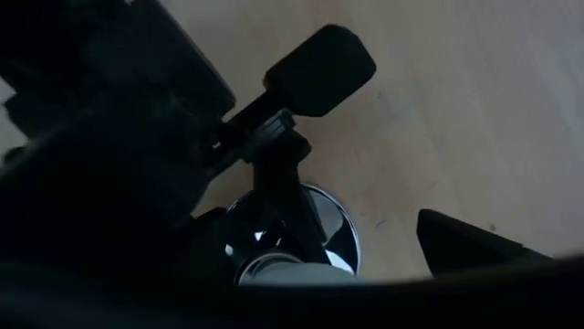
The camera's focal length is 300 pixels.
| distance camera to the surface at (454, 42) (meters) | 0.207 |
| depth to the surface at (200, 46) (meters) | 0.218 |
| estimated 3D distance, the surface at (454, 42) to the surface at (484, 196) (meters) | 0.109 |
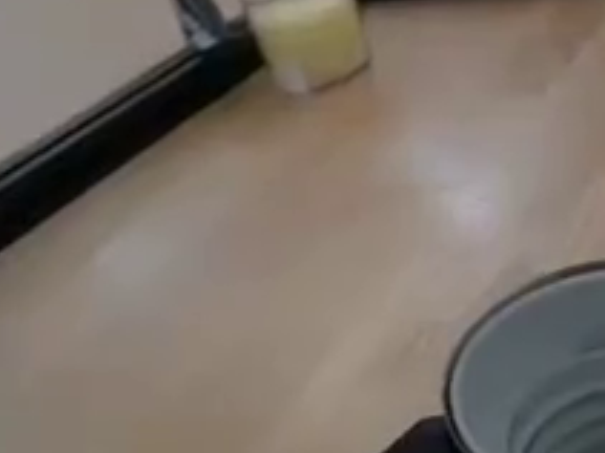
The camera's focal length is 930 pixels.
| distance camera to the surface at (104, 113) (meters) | 0.441 |
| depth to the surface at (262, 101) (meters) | 0.454 |
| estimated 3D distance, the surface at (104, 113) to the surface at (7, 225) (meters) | 0.073 |
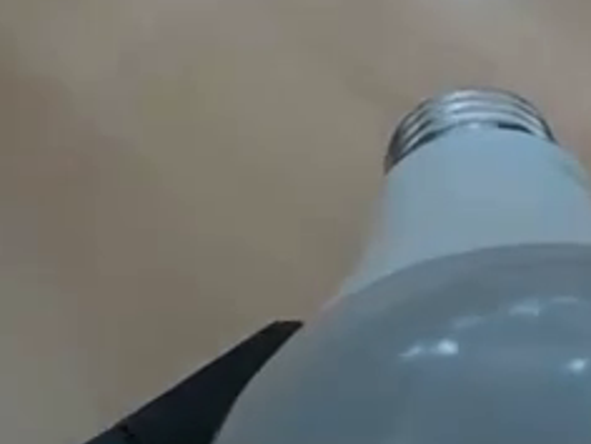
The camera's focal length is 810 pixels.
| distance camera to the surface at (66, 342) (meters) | 0.131 |
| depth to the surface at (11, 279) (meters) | 0.138 |
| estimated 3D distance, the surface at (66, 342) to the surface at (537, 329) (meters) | 0.090 |
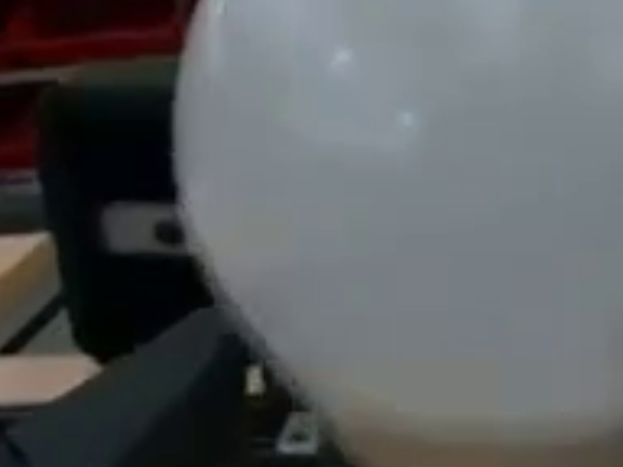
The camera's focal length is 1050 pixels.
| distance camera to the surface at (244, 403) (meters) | 0.102 |
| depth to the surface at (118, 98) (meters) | 0.196 |
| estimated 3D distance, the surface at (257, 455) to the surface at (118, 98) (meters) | 0.427 |
